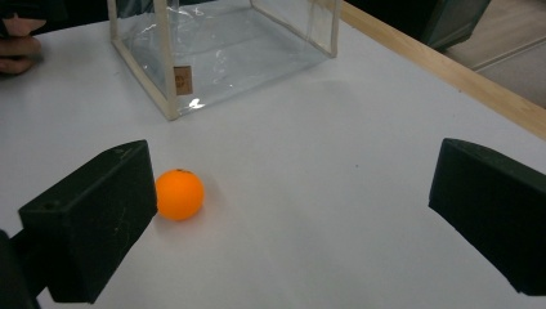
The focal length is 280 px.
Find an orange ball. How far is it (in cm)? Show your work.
Position in the image: (179, 186)
Endpoints: (180, 170), (180, 219)
Size in pixels = 219 - 170 = 49 px
True size ~ 3.7 cm
Depth = focal length * true size / size in pixels = 280 * 3.7 / 49 = 21.1 cm
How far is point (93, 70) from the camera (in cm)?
35.8
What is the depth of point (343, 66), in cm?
38.2
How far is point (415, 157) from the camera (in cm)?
28.2
